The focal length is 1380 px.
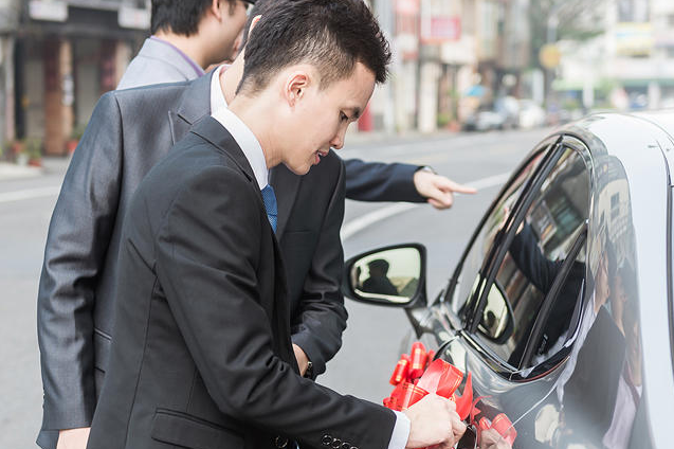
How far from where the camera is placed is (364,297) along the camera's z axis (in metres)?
3.65

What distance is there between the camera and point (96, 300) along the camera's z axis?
9.21 feet

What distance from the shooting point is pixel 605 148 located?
2.56 meters

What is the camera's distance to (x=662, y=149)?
2.39m

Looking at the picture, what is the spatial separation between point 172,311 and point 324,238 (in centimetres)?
96

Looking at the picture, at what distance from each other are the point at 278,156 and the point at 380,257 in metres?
1.53

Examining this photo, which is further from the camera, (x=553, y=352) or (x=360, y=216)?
(x=360, y=216)

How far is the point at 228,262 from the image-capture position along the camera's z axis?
2.01m

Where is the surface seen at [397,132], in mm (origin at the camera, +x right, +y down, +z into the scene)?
(2701, -4093, 61975)

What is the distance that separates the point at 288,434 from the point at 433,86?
222ft

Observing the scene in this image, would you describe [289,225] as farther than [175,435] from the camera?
Yes

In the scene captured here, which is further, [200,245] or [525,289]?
[525,289]

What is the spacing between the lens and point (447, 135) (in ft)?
196

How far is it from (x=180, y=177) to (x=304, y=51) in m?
0.28

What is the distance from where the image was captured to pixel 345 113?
7.18 feet

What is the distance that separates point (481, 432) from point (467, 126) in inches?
2459

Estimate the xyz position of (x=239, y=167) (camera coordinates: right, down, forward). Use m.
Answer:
(-0.15, -0.08, 2.08)

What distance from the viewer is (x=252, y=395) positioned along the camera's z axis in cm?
202

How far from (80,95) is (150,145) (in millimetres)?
38931

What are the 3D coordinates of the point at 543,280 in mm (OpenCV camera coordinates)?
(391, 105, 2614)

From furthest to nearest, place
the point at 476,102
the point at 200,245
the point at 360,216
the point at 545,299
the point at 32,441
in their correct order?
the point at 476,102
the point at 360,216
the point at 32,441
the point at 545,299
the point at 200,245

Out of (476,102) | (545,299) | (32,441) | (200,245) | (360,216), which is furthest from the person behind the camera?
(476,102)

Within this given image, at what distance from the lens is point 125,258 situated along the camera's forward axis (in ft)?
6.94
